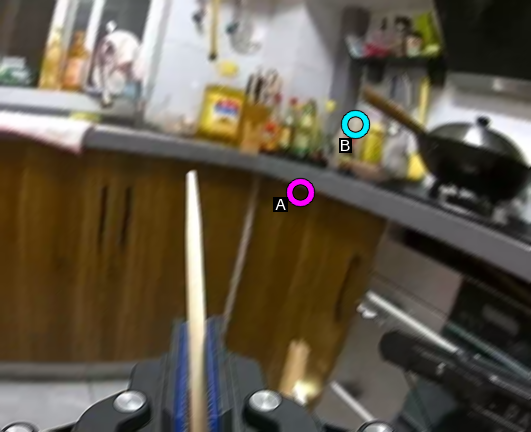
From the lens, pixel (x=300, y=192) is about 0.92 metres away.
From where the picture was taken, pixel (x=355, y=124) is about 1.40 metres away.
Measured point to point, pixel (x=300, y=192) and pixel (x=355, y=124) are 0.63 metres apart.
